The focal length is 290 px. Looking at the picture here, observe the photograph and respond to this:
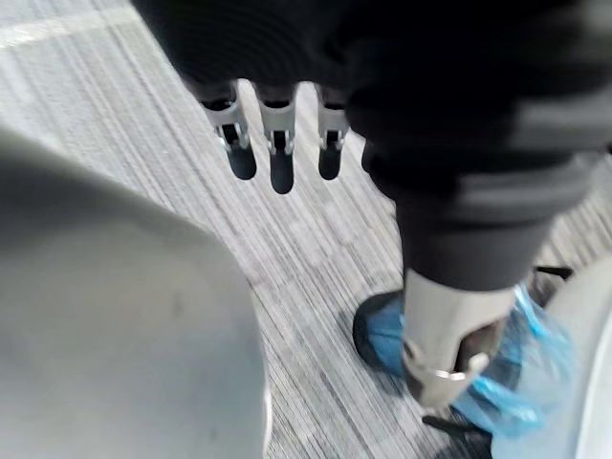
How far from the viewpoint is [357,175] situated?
0.743 meters

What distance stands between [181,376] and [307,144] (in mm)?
654

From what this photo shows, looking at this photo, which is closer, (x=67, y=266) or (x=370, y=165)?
(x=370, y=165)

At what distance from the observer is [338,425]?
1.946 feet

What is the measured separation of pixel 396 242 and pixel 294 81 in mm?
707

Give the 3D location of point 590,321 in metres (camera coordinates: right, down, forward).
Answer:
(0.516, 0.156, 0.539)

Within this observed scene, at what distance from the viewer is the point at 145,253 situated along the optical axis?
0.454 ft

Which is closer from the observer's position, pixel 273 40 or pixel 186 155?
pixel 273 40

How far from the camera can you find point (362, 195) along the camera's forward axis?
2.416 ft

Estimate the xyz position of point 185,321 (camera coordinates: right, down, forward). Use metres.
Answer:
(-0.059, 0.038, 0.131)

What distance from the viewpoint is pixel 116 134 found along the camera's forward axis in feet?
1.785

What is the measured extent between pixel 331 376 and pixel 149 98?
679 millimetres

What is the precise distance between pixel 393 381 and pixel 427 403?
646 millimetres

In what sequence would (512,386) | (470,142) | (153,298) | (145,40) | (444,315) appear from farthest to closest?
1. (145,40)
2. (512,386)
3. (153,298)
4. (444,315)
5. (470,142)

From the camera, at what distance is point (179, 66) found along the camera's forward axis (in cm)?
8.0

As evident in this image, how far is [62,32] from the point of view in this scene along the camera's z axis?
0.546 m

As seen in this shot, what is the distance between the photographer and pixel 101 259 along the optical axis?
12.0 cm
